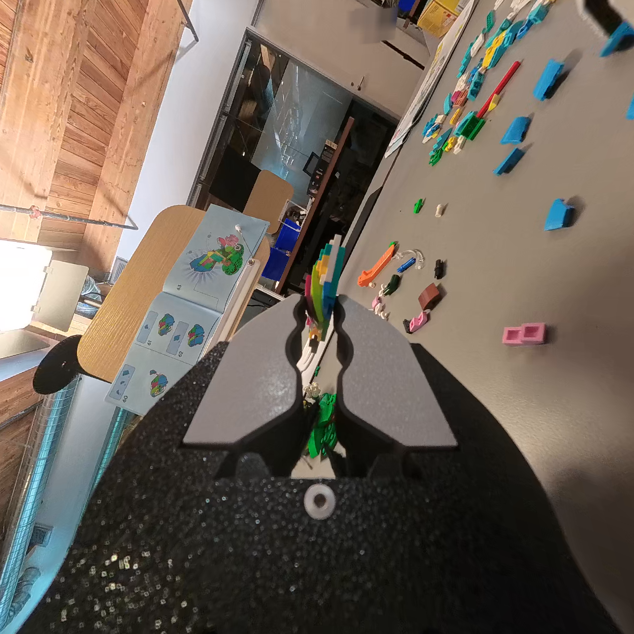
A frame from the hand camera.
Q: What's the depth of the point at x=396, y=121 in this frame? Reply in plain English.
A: Its depth is about 11.8 feet.
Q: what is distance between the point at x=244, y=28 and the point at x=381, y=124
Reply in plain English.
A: That's roughly 6.6 feet.
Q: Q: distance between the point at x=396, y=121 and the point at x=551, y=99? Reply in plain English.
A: Best guess: 14.2 feet.
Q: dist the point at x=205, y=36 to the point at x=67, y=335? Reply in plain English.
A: Just about 12.4 feet.
